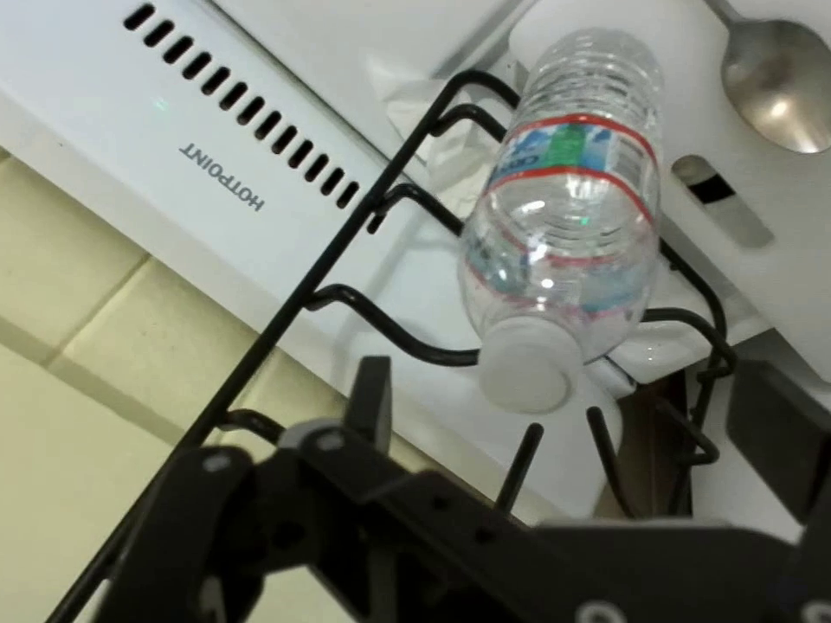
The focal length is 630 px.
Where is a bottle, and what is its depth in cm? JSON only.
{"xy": [558, 239], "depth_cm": 18.7}
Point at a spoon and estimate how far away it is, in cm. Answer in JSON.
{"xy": [785, 87], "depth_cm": 27.3}
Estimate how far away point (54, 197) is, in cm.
31.9
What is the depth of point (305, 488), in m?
0.112
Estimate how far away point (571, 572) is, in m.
0.075
